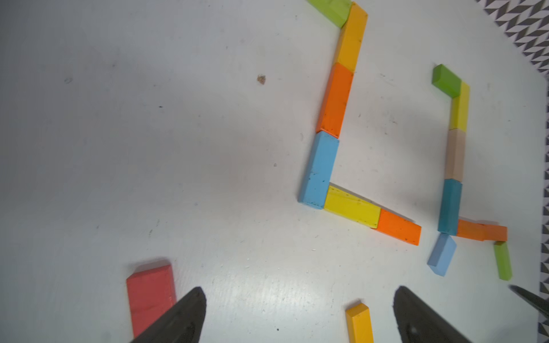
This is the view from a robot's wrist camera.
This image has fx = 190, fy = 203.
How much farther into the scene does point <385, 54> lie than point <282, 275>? 8.7 cm
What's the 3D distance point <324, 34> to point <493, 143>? 45.4 cm
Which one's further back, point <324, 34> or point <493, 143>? point <493, 143>
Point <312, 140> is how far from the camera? 24.8 cm
